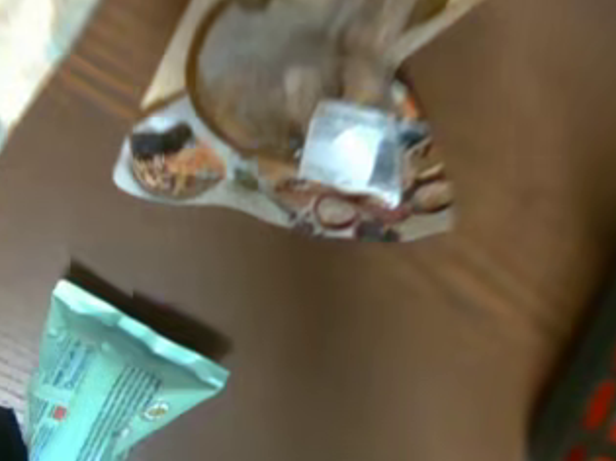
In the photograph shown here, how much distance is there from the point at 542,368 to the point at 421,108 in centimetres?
16.8

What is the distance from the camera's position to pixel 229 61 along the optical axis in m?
0.307

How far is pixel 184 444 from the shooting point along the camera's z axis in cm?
32.1

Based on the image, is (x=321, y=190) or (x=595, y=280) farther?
(x=595, y=280)

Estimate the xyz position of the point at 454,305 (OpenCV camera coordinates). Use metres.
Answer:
(0.082, 0.042, 0.355)

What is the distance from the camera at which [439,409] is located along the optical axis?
1.163 ft

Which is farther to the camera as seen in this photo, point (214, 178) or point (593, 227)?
point (593, 227)

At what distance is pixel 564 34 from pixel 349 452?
10.58 inches

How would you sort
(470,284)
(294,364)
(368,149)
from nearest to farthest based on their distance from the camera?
(368,149) < (294,364) < (470,284)

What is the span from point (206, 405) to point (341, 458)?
3.11 inches

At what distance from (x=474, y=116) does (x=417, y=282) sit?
9.9 cm

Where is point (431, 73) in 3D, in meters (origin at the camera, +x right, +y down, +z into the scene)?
(0.068, -0.087, 0.347)

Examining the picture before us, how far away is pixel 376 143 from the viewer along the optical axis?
0.283 metres

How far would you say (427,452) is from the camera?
1.160 feet

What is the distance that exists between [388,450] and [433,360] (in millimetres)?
55

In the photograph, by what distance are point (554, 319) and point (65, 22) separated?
12.08 inches

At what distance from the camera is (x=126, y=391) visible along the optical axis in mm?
275

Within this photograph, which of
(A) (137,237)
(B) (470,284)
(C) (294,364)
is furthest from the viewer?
(B) (470,284)

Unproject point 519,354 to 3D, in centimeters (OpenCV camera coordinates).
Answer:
(12.2, 7.2, 36.5)

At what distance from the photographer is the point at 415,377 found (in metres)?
0.350

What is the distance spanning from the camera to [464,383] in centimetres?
35.8

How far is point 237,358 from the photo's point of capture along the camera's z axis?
1.071 feet

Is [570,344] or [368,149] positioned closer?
[368,149]
